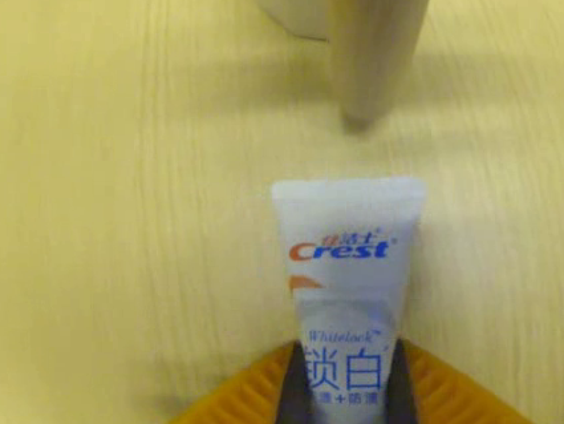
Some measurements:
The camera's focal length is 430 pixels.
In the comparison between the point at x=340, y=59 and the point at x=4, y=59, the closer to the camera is the point at x=340, y=59.
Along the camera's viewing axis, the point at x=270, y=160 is 6 in out.
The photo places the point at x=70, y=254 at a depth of 7 in.
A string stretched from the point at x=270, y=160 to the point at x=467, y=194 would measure 3 in.
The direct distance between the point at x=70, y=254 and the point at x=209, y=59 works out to 4 in.
